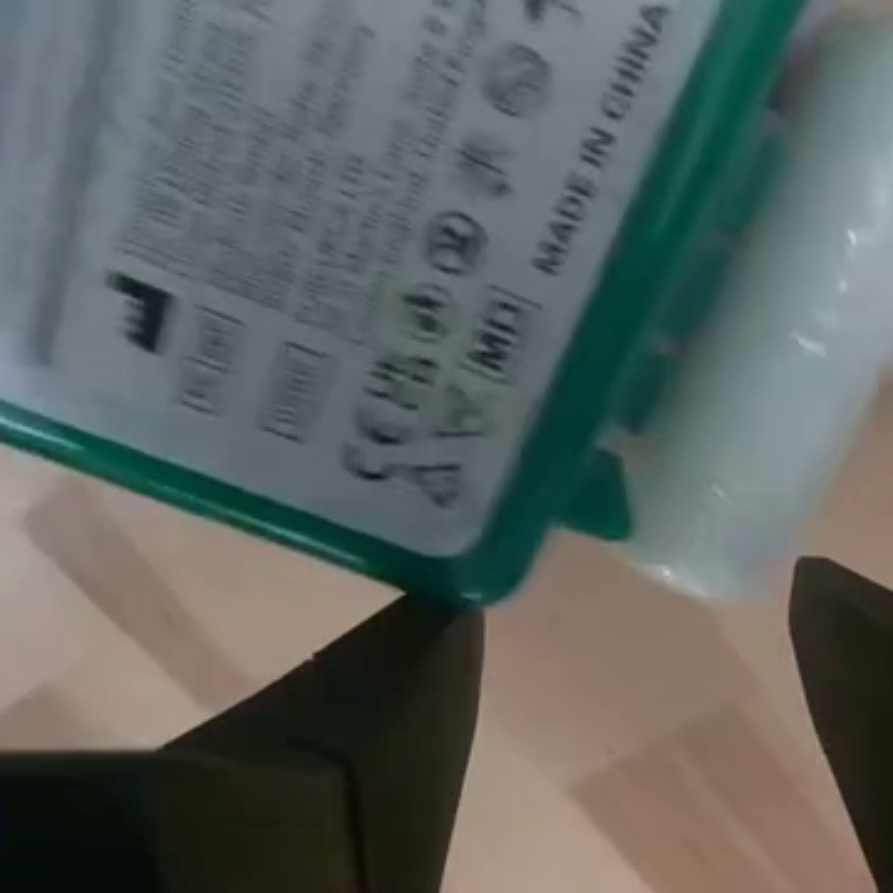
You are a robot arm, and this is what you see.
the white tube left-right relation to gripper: right
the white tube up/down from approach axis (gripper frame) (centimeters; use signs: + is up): 3.7
